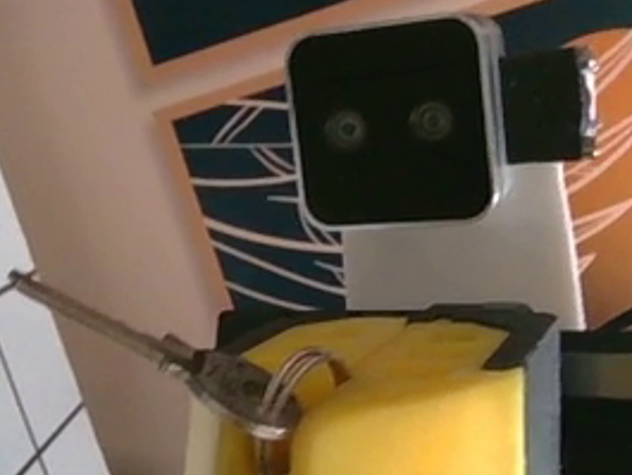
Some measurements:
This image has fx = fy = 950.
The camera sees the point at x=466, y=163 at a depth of 0.189m.
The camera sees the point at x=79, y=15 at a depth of 0.688m.
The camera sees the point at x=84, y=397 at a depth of 0.733m.
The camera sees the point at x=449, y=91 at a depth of 0.186m.
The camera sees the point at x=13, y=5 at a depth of 0.686m.
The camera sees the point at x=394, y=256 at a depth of 0.201m.
